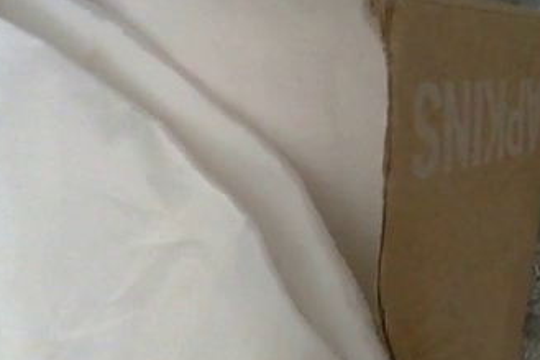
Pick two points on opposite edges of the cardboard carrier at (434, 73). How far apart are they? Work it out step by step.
Actual size ~ 4.7 cm
Edge pixels: (294, 163), (532, 11)
Size in the image = sqrt((532 - 294)**2 + (163 - 11)**2) = 282 px
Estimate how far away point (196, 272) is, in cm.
12.2
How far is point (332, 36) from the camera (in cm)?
10.2
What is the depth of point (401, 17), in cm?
7.7
